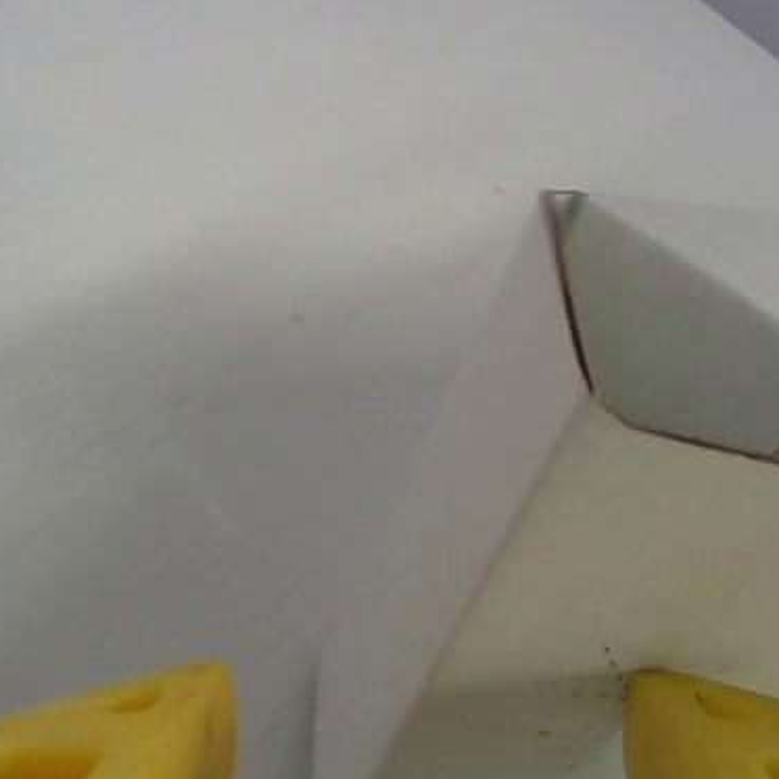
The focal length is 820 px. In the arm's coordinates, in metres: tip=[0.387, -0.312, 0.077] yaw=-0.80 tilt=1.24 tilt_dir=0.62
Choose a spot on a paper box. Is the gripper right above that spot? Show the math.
Paper box: pixel (573, 544)
Going straight down, the gripper lands at: (433, 700)
Offset right in the picture ≈ 0.000 m
Offset up in the picture ≈ 0.003 m
Picture right, in the arm's axes = (cos(yaw), sin(yaw)) = (cos(-0.80), sin(-0.80)) = (0.697, -0.717)
Picture up, in the arm's axes = (-sin(yaw), cos(yaw)) = (0.717, 0.697)
Move = offset right · picture right + offset up · picture up = 0.000 · (0.697, -0.717) + 0.003 · (0.717, 0.697) = (0.002, 0.002) m
Target = tip + move = (0.387, -0.312) + (0.002, 0.002) = (0.389, -0.310) m
Length of the move = √(0.002² + 0.002²) = 0.003 m
Lined up (within 0.02 m)? 0.003 < 0.02, so yes
